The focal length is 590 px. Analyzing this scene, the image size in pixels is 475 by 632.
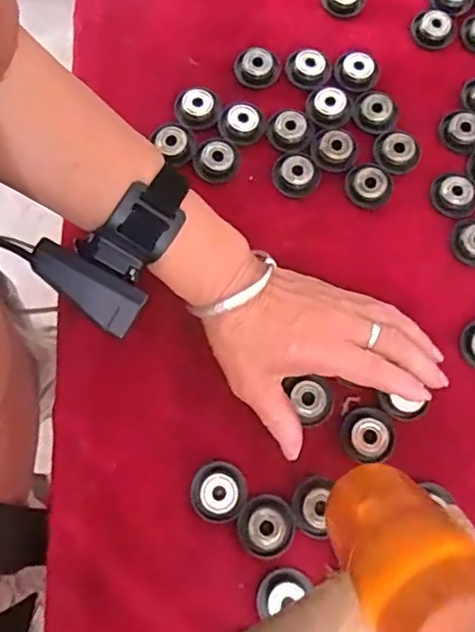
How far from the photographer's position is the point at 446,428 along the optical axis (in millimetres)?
390

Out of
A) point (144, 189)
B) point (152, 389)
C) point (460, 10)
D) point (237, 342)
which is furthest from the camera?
point (460, 10)

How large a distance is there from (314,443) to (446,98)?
0.267 metres

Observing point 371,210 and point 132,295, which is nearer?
point 132,295

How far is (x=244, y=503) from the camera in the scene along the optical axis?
1.221 feet

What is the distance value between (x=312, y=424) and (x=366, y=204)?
15.4cm

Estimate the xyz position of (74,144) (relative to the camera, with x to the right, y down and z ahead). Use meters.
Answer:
(-0.083, -0.087, 0.292)

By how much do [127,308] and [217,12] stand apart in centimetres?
26.3

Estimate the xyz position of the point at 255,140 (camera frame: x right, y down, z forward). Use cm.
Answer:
(1.3, -12.5, 40.7)

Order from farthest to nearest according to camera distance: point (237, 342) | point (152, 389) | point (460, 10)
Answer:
point (460, 10), point (152, 389), point (237, 342)

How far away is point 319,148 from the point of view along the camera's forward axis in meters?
0.407

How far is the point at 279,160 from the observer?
40.8 cm

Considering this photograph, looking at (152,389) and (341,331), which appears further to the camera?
(152,389)

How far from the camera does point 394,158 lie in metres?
0.406

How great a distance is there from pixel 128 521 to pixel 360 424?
0.498 feet

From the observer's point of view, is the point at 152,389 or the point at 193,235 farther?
the point at 152,389

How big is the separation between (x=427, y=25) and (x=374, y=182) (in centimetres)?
14.0

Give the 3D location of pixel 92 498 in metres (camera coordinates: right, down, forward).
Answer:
(-0.087, 0.108, 0.375)

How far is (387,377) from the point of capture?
0.351 meters

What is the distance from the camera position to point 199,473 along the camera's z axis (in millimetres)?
376

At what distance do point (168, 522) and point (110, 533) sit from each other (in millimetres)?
35

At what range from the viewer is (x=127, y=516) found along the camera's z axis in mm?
375

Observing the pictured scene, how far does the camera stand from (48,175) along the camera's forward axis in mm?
299
